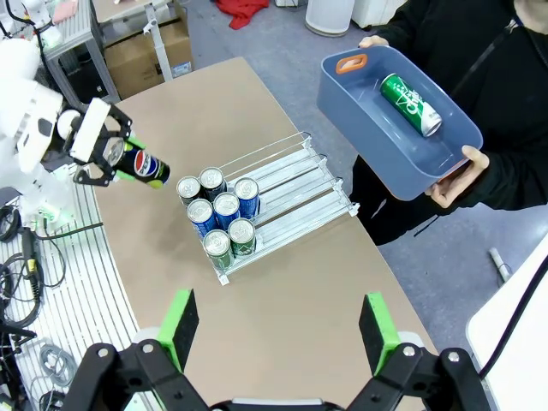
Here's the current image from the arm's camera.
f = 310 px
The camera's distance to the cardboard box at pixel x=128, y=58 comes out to 1.68m.
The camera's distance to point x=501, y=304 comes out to 0.69m.
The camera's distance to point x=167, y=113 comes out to 0.87m.
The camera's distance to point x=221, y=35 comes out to 2.29m.
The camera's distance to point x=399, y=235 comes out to 1.15m.
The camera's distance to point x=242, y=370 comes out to 0.61m.
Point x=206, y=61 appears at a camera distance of 2.16m.
